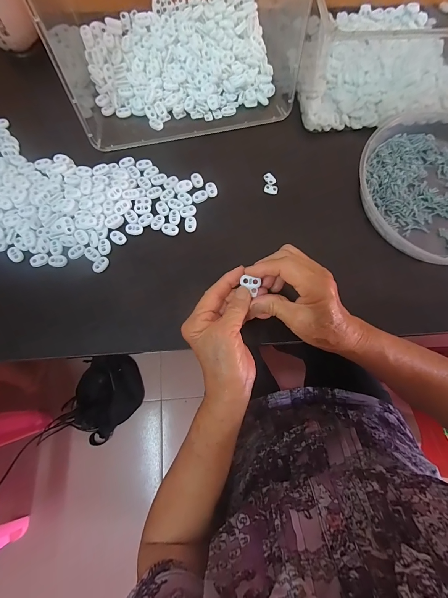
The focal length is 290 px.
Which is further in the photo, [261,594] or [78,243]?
[78,243]

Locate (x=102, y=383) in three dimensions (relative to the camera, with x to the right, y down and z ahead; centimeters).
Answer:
(-42.5, 29.6, 101.3)

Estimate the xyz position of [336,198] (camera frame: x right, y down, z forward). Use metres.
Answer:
(0.164, -0.146, 0.423)

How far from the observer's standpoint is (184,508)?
295 millimetres

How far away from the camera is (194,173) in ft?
1.351

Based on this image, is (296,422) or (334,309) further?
(296,422)

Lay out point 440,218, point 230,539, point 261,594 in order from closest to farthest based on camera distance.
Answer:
1. point 261,594
2. point 230,539
3. point 440,218

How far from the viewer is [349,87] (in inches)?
17.53

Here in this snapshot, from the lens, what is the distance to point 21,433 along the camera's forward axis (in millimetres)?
923

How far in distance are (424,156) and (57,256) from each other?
54.2 centimetres

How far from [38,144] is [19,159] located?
0.095m

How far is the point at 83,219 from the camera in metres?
0.377

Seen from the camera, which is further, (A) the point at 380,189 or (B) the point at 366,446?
(A) the point at 380,189

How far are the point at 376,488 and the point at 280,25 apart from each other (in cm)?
63.8

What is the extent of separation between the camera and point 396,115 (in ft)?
1.387

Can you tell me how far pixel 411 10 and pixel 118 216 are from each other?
24.82 inches

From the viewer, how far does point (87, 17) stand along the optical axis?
0.477 metres

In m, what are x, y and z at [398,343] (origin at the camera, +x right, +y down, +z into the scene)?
(0.183, 0.047, 0.304)

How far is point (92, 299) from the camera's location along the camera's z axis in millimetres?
366

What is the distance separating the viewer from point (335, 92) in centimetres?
44.7

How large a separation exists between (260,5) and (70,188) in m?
0.381

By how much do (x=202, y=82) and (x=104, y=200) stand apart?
235mm

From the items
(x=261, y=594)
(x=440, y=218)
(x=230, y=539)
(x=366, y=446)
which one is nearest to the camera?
(x=261, y=594)
